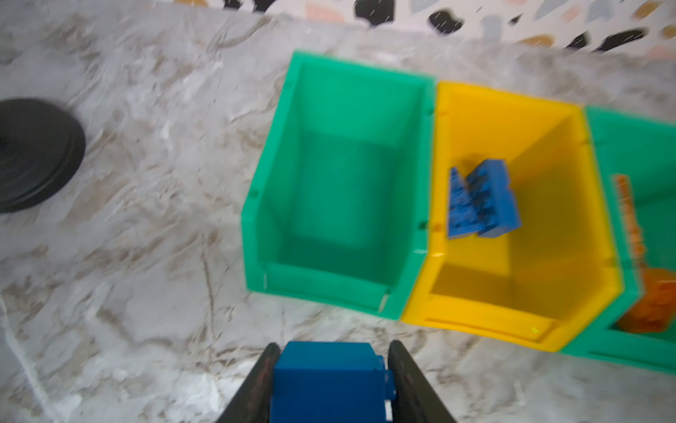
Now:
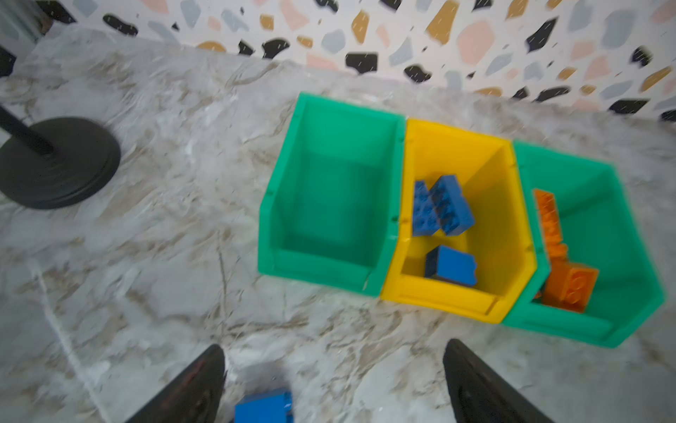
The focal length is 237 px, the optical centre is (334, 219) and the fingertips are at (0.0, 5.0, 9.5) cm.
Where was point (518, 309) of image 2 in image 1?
[584, 338]
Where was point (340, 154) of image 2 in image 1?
[348, 132]
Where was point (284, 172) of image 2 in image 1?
[274, 162]
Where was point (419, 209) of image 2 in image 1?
[453, 207]
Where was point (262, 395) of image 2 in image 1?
out of view
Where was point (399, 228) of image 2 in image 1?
[429, 238]
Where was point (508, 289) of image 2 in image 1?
[574, 313]
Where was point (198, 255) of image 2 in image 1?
[179, 265]
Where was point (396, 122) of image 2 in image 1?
[423, 88]
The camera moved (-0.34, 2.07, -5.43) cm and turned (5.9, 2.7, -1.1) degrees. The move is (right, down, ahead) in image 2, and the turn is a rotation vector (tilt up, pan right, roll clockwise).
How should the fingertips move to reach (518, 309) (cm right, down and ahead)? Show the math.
Match in image 1: (584, 338)
Lens distortion: small
With the camera's turn undone = (584, 338) rotated by (-5.9, -2.7, 1.1) degrees = (573, 368)
Shift in y = 368 - 309 = 59 px
Pixels from centre = 368 - 219 = 149 px
Depth = (focal length * move down - pixels from centre * move ahead) / shift = (237 * 2.07 - 149 * (-5.43)) / 59 = (490.59 - (-809.07)) / 59 = 1299.66 / 59 = 22.0 cm
Right of the camera ≈ 17.2 cm
Down from the camera ≈ 7.8 cm
From the fingertips = (right, down, depth) - fingertips = (17.2, 7.8, 22.0) - (0.0, 5.0, 9.5) = (17.2, 2.8, 12.5) cm
If I closed now, would that point be between the fingertips? no
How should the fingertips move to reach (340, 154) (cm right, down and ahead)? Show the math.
Match in image 1: (348, 132)
Lens distortion: small
With the camera's turn undone = (348, 132) rotated by (-5.9, -2.7, 1.1) degrees = (338, 159)
Shift in y = 159 - 154 = 5 px, too small to triangulate
Estimated depth ≈ 31.9 cm
Right of the camera ≈ 0.9 cm
Down from the camera ≈ -8.3 cm
From the fingertips = (right, down, depth) - fingertips = (0.9, -8.3, 31.9) - (0.0, 5.0, 9.5) = (0.9, -13.3, 22.4) cm
If I closed now, would that point be between the fingertips? no
